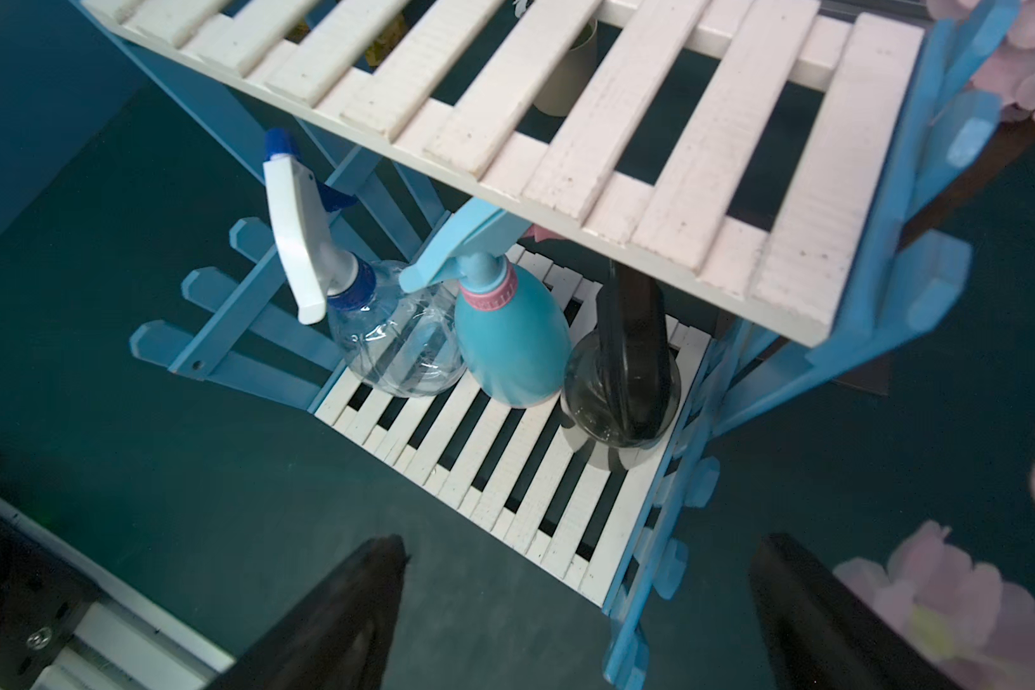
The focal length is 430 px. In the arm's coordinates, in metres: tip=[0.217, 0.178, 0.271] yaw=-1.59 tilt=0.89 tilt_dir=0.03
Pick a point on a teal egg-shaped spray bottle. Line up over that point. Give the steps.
Teal egg-shaped spray bottle: at (511, 325)
Going straight down, the gripper lands at: (587, 554)
Error right in the picture ≈ -0.044 m
Error up in the picture ≈ 0.124 m
Picture right, in the arm's axes = (cos(yaw), sin(yaw)) = (cos(-1.59), sin(-1.59)) = (-0.019, -1.000)
Picture up, in the arm's axes = (-sin(yaw), cos(yaw)) = (1.000, -0.019)
Move = error right · picture right + error up · picture up = -0.044 · (-0.019, -1.000) + 0.124 · (1.000, -0.019) = (0.125, 0.042) m
New position = tip + move = (0.217, 0.178) + (0.125, 0.042) = (0.342, 0.220) m
Length of the move = √(0.125² + 0.042²) = 0.132 m
Lined up before the move (within 0.02 m)? 0.132 ≥ 0.02, so no
